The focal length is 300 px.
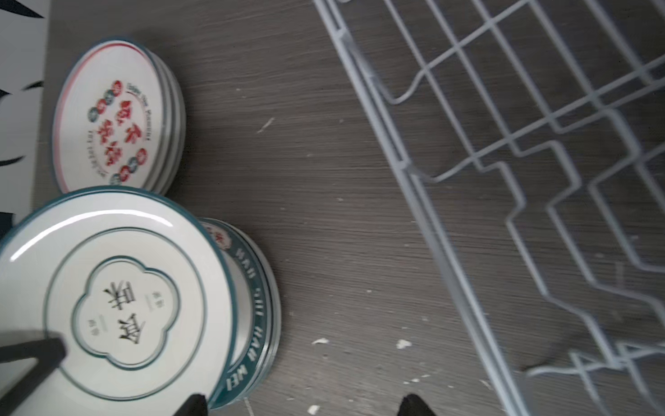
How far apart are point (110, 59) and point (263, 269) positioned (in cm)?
30.7

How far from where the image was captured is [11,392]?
0.575ft

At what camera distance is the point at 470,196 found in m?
0.255

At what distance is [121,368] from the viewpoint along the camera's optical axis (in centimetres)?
20.6

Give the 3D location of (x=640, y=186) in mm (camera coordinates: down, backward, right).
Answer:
(-12, -222, 204)

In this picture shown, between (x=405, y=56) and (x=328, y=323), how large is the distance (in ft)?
0.779

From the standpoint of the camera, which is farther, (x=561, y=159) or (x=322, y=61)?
(x=322, y=61)

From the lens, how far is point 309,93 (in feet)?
1.037

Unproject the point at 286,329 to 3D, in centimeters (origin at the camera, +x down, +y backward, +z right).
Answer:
(11.5, -29.6, -4.8)

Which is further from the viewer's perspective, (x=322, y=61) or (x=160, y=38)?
(x=160, y=38)

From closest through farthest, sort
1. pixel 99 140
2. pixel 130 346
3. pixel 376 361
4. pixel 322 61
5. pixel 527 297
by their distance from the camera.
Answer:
pixel 130 346 → pixel 527 297 → pixel 376 361 → pixel 322 61 → pixel 99 140

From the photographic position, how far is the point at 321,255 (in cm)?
29.2

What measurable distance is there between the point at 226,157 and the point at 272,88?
0.286ft

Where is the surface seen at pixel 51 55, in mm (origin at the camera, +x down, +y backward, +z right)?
(-233, -482, -464)

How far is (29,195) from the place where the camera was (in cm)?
50.4

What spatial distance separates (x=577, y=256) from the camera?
0.731ft

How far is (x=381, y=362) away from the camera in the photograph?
0.860ft

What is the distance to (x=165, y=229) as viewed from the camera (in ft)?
0.681

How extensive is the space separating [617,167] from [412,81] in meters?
0.157

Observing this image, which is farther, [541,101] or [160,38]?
[160,38]

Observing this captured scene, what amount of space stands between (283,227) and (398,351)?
154mm

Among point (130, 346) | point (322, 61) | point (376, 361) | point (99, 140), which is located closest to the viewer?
point (130, 346)

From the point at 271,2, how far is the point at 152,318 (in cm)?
32.1
